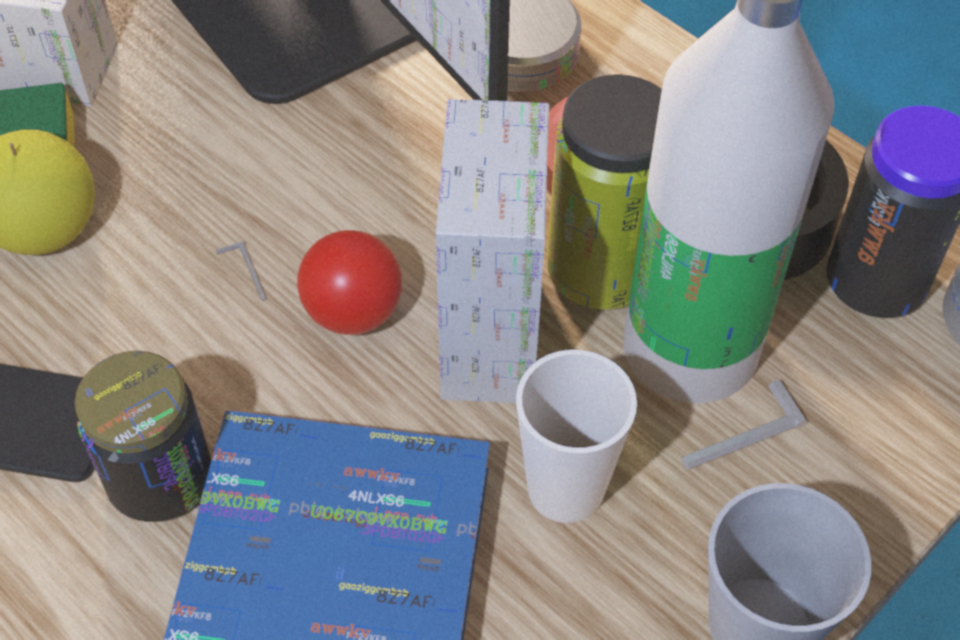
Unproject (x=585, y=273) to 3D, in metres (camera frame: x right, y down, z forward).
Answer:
(0.067, -0.029, 0.925)

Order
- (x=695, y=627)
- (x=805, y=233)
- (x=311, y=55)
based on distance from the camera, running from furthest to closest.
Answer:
1. (x=311, y=55)
2. (x=805, y=233)
3. (x=695, y=627)

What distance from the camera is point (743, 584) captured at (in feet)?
2.78

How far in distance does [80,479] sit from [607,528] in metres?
0.32

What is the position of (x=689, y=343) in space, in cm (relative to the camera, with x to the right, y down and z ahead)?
(12.4, 1.4, 86.7)

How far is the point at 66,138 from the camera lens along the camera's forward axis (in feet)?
3.29

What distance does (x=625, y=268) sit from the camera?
91.7 centimetres

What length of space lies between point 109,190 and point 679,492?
0.44 m

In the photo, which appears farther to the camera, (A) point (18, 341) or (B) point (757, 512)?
(A) point (18, 341)

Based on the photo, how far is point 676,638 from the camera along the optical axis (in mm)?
832

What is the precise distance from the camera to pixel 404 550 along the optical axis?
82.6cm

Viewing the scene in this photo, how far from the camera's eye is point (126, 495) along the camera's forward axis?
838 mm

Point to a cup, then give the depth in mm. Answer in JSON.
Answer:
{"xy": [572, 418], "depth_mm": 863}

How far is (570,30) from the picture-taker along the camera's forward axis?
105.5 centimetres

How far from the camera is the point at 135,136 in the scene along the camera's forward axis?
1.04 metres

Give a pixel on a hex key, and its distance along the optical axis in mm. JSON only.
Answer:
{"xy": [248, 264], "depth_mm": 974}

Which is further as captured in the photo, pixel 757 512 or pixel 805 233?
pixel 805 233

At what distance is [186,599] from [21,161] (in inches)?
12.20

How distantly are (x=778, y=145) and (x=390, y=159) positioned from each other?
14.67 inches
